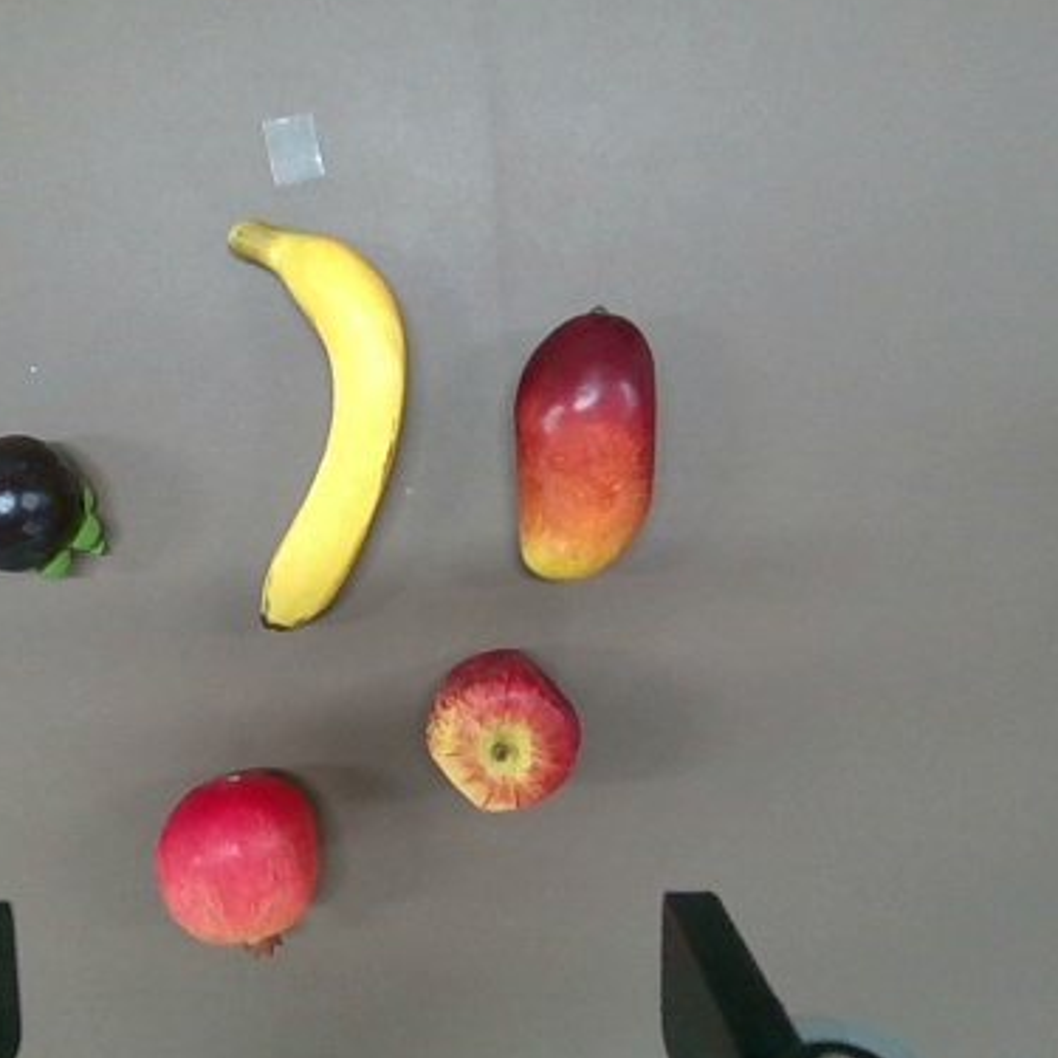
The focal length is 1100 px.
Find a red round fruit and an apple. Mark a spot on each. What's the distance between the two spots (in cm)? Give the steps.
Red round fruit: pixel (241, 842), depth ≈ 49.7 cm
Apple: pixel (503, 734), depth ≈ 48.5 cm
Difference across the image ≈ 12.9 cm
Depth difference = 49.7 − 48.5 = 1.2 cm
Total distance = √(difference across the image² + depth difference²) = √(12.9² + 1.2²) = 13.0 cm
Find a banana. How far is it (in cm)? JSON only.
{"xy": [339, 292], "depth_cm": 48.7}
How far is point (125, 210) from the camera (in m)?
0.514
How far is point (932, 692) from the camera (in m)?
0.536
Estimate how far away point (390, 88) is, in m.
0.502
